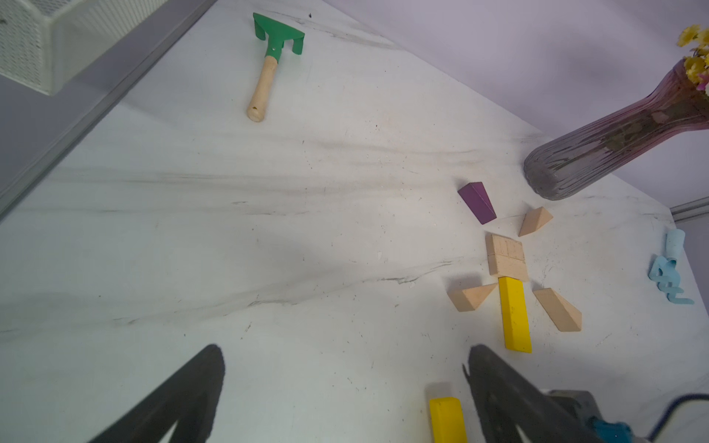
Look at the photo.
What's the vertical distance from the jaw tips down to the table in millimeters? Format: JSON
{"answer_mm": 175}
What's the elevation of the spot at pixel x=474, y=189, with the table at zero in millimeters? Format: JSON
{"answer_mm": 26}
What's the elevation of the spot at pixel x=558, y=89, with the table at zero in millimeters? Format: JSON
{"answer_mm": 65}
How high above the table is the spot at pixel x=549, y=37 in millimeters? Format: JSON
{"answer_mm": 116}
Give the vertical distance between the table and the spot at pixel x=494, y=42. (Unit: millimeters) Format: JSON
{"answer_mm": 71}
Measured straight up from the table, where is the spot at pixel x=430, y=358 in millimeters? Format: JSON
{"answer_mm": 0}
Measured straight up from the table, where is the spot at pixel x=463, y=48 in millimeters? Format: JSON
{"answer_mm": 40}
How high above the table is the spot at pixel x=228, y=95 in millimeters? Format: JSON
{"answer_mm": 0}
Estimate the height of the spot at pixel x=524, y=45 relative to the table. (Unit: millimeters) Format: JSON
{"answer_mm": 91}
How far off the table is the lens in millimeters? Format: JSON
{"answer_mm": 276}
